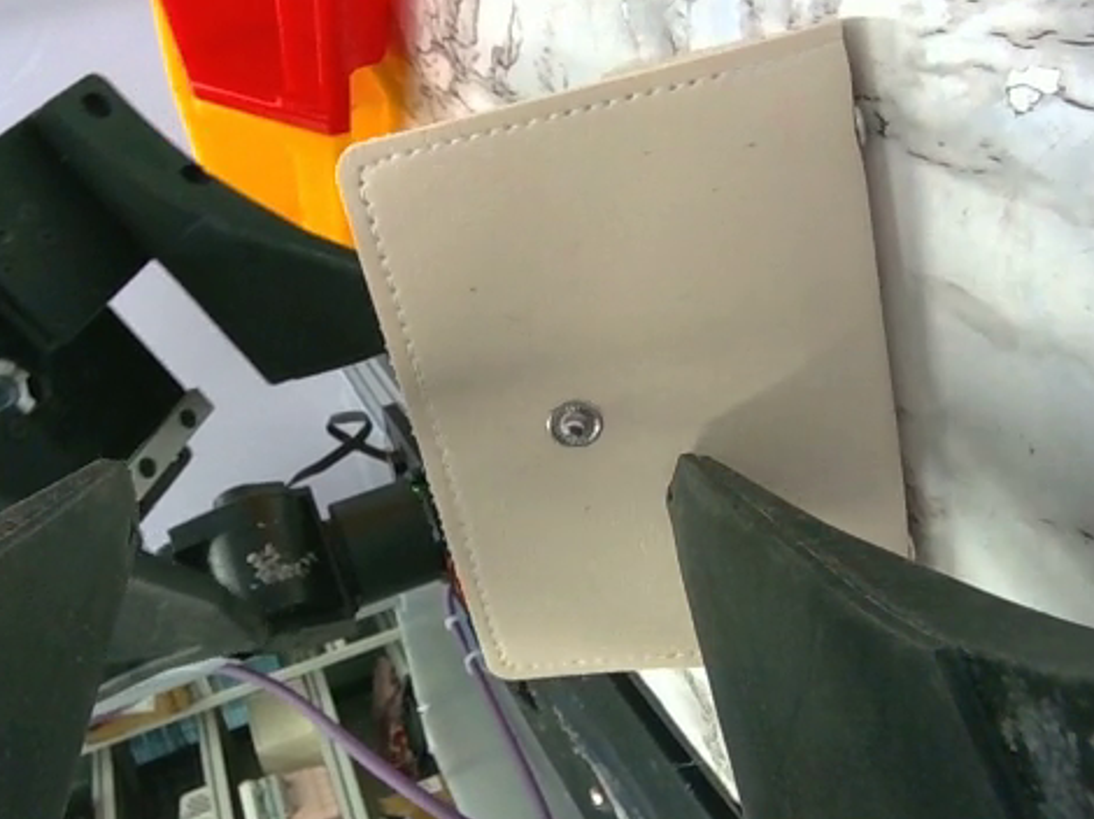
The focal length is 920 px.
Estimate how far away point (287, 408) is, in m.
0.805
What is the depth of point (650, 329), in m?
0.141
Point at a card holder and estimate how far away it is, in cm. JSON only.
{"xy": [631, 257], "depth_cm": 13.8}
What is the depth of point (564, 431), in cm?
15.0
